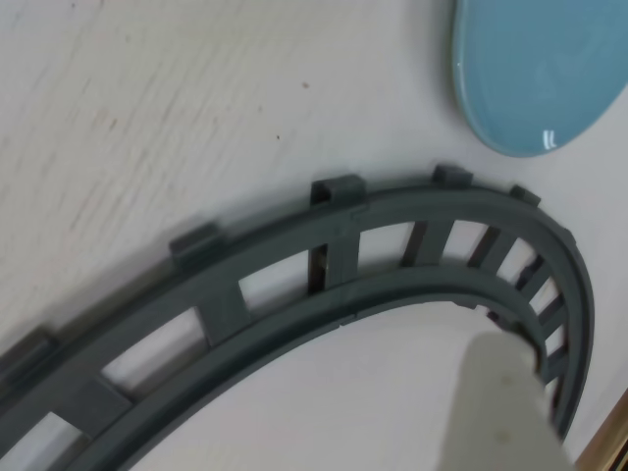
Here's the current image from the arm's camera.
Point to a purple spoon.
I can't tell, because I don't see any purple spoon.

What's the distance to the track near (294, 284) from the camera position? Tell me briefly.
Close to 0.087 m.

